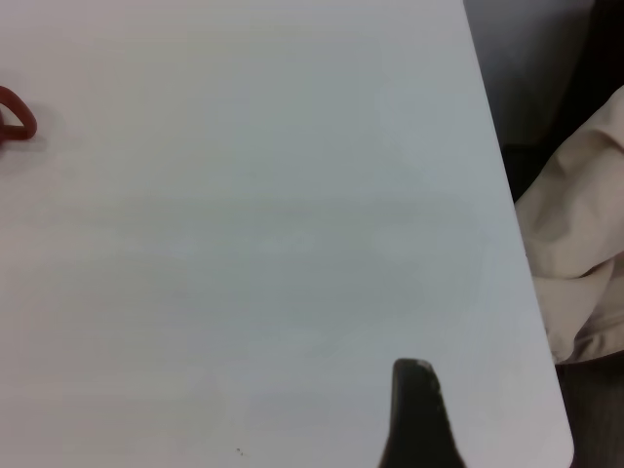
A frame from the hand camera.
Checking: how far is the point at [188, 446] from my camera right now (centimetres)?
approximately 44.3 cm
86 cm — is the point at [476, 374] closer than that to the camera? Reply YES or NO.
YES
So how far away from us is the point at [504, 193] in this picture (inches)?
approximately 22.4 in
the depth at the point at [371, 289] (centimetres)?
approximately 51.3 cm
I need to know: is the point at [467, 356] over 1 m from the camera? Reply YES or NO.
NO
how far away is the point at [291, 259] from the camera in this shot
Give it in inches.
approximately 20.5 in
